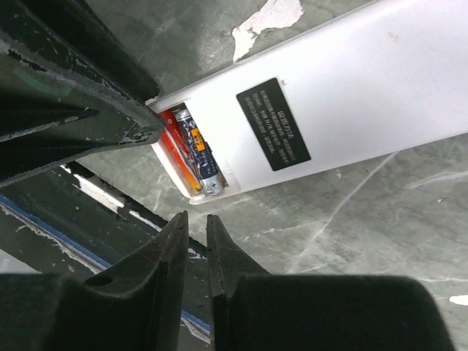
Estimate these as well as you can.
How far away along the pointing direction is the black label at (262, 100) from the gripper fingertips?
0.022 m
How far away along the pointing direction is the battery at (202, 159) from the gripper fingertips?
0.021 m
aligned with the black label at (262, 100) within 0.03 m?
No
